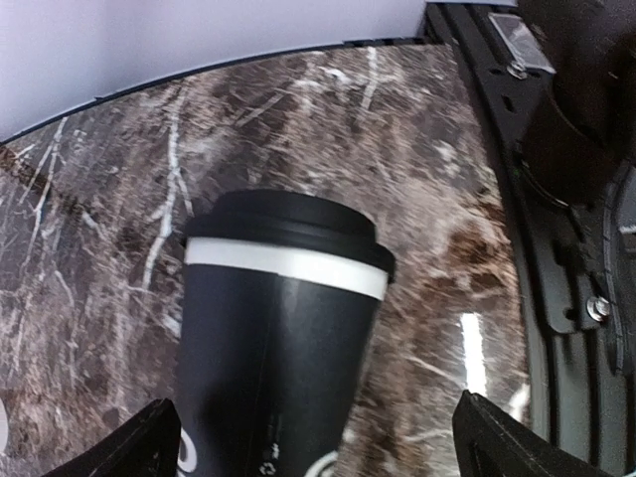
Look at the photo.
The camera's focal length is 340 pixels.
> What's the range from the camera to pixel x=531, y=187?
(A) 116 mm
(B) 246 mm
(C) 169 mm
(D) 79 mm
C
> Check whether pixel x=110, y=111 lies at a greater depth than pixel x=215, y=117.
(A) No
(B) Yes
B
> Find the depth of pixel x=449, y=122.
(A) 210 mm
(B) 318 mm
A
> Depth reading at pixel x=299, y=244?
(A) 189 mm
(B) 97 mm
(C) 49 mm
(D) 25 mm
B
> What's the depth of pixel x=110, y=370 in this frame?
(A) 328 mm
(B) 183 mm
B
